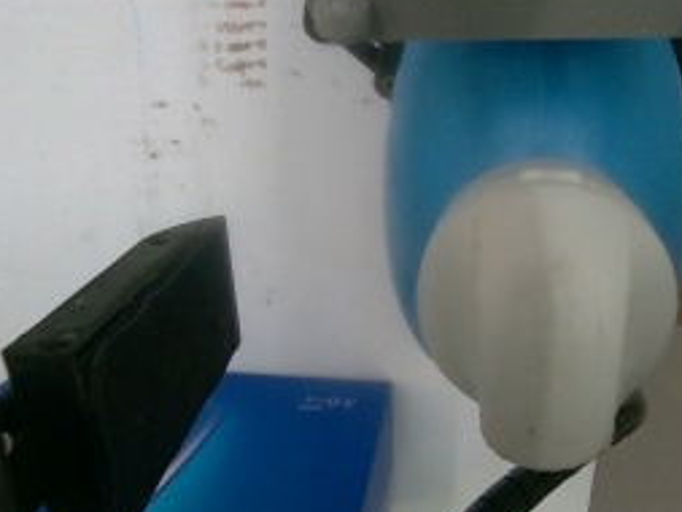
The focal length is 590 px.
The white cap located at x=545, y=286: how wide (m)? about 0.034 m
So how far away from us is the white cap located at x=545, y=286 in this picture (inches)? about 2.7 in
